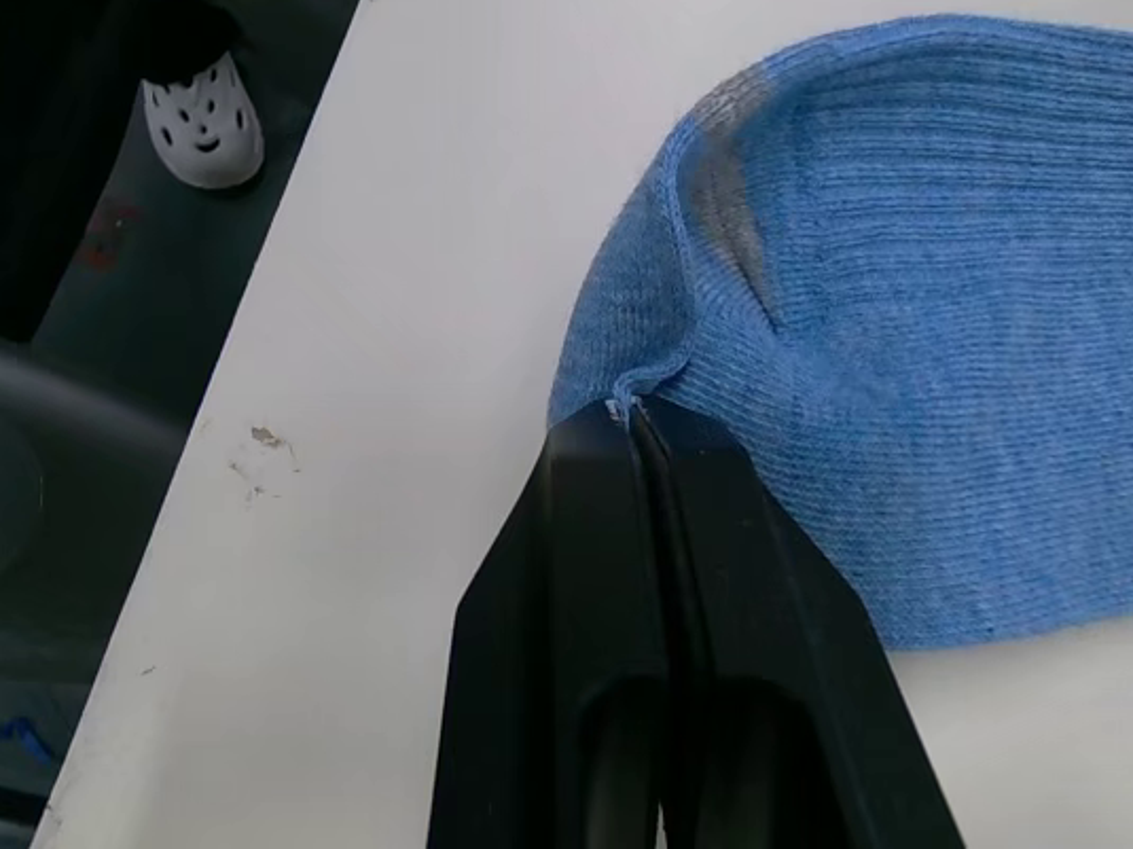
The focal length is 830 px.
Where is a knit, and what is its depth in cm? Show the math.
Pixel: (928, 255)
Endpoints: (893, 22), (893, 646)
Size in the image = 646 - 22 = 624 px
True size ≈ 8.1 cm
Distance = focal length * true size / size in the image = 830 * 8.1 / 624 = 10.8 cm
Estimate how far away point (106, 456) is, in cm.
25.0
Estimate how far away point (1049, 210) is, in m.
0.118
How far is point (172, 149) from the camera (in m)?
0.719
